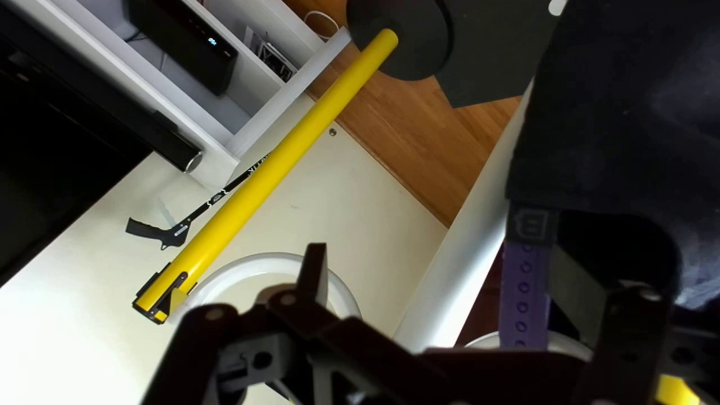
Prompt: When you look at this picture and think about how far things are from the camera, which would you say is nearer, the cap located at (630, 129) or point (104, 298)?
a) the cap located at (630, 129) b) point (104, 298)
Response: a

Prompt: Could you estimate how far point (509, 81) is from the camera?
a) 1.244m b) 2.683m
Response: a

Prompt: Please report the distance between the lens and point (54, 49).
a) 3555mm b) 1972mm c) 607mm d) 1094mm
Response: d

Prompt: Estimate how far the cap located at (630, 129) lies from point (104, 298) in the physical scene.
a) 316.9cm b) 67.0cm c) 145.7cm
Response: c

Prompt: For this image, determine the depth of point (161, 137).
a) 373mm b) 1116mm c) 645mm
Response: b

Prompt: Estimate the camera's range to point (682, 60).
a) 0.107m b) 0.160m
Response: b

